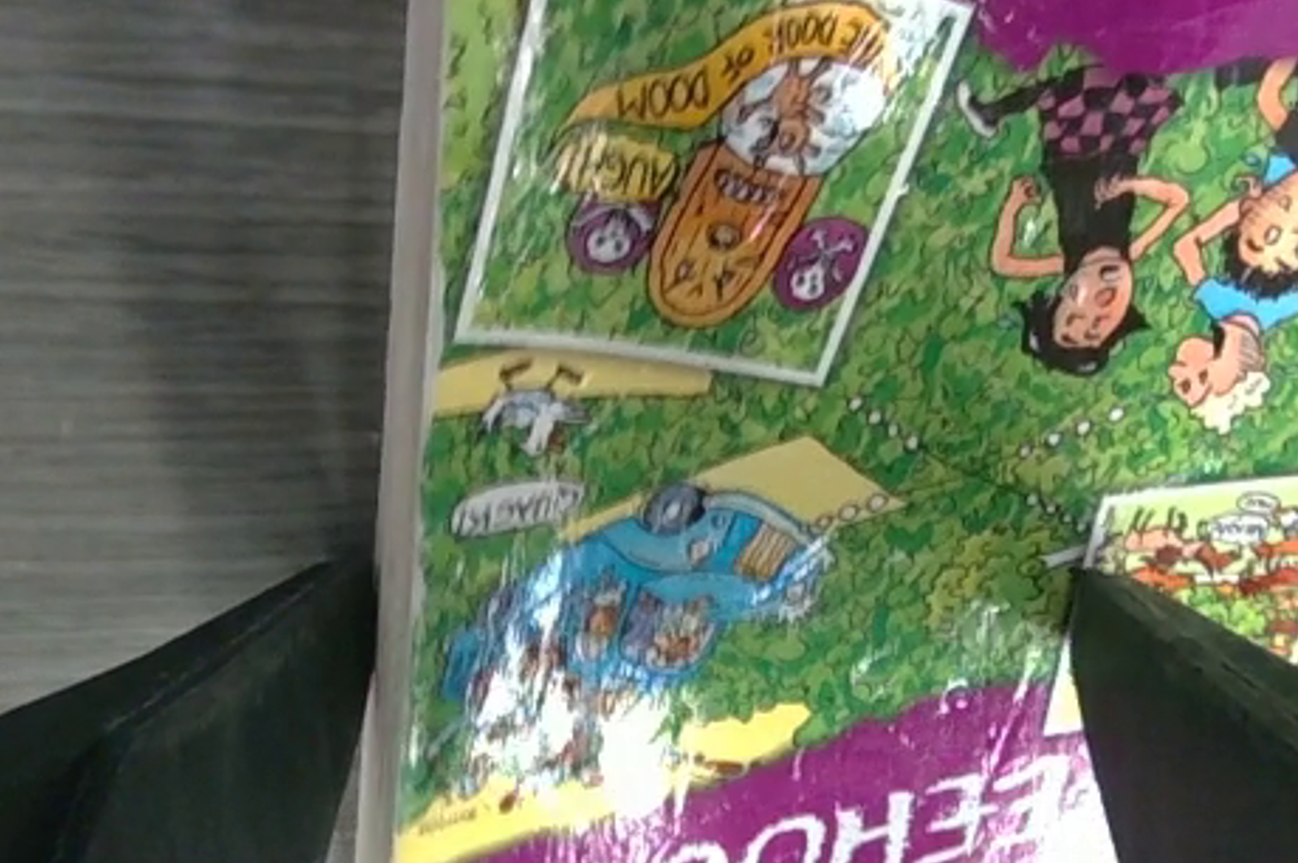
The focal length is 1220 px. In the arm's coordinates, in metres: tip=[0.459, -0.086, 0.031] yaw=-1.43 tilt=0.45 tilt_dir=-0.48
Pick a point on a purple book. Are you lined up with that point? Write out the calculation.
Purple book: pixel (1017, 97)
Where the gripper would land: (713, 581)
Gap right in the picture ≈ 0.024 m
Gap up in the picture ≈ 0.061 m
Picture right, in the arm's axes = (cos(yaw), sin(yaw)) = (cos(-1.43), sin(-1.43)) = (0.140, -0.990)
Picture up, in the arm's axes = (-sin(yaw), cos(yaw)) = (0.990, 0.140)
Move = gap right · picture right + gap up · picture up = 0.024 · (0.140, -0.990) + 0.061 · (0.990, 0.140) = (0.064, -0.015) m
Goal = tip + move = (0.459, -0.086) + (0.064, -0.015) = (0.523, -0.101) m
Distance to move = √(0.064² + (-0.015)²) = 0.066 m
Lined up (within 0.02 m)? 0.066 ≥ 0.02, so no
